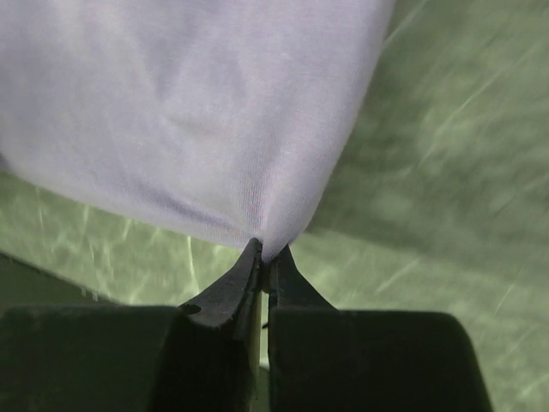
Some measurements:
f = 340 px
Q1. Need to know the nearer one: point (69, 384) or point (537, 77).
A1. Point (69, 384), it seems.

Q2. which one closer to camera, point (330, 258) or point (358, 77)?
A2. The nearer one is point (358, 77).

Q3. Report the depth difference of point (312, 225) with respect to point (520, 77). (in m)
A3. It's 0.059 m farther away.

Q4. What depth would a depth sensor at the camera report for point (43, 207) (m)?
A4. 0.230 m.

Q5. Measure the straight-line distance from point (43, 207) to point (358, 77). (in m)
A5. 0.226 m

